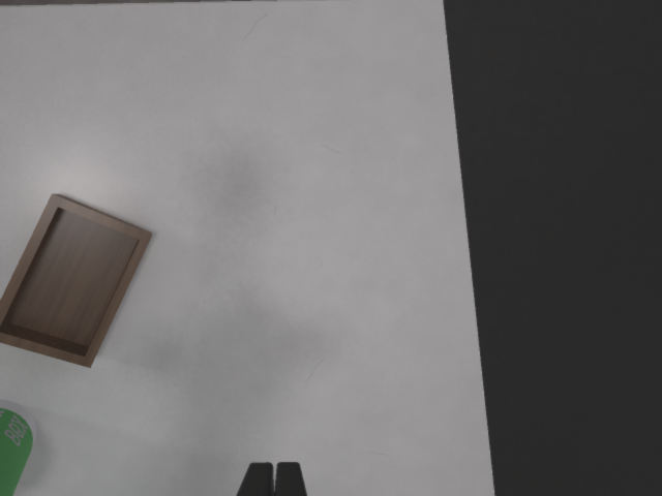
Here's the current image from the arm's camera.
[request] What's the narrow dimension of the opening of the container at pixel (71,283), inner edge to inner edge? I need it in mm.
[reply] about 59 millimeters
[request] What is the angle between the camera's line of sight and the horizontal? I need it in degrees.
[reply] about 67 degrees
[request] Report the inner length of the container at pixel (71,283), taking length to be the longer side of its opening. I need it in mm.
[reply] about 96 millimeters
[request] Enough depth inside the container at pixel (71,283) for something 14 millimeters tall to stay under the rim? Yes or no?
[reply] yes
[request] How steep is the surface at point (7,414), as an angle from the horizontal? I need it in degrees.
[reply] about 90 degrees
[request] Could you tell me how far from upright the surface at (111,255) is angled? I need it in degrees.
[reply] about 90 degrees
